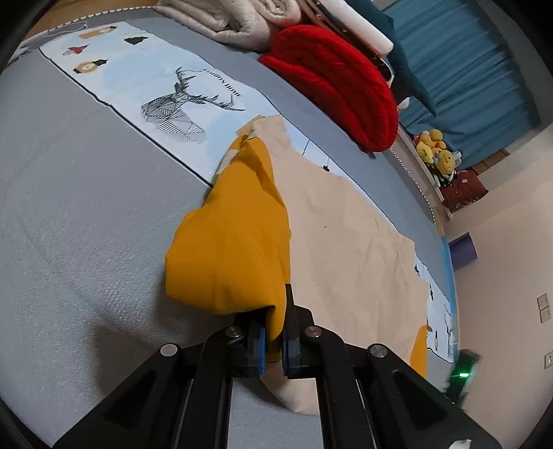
viewer distance to the printed sheet strip located at <156, 86> (centimeters): 26.0
est. distance the point at <247, 302> to the printed sheet strip located at <156, 86> (centimeters): 38.8
distance the point at <105, 267> to the point at <446, 239> (centimeters): 149.8
depth of the point at <291, 354> (centimeters): 6.8
the point at <446, 239> depth (from camera) (centimeters): 101.3
nearer item, the point at <97, 210> vs the point at <446, 318>: point at <97, 210>
